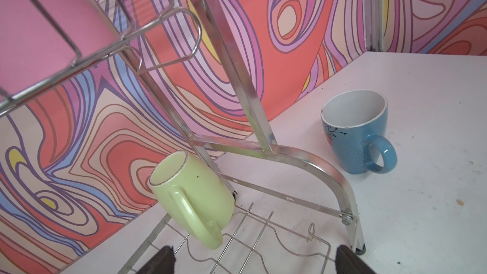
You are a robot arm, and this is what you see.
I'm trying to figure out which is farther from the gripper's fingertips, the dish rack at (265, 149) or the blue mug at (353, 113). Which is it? The blue mug
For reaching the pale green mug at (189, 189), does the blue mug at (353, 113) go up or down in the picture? Down
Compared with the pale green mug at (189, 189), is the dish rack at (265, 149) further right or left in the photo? Right
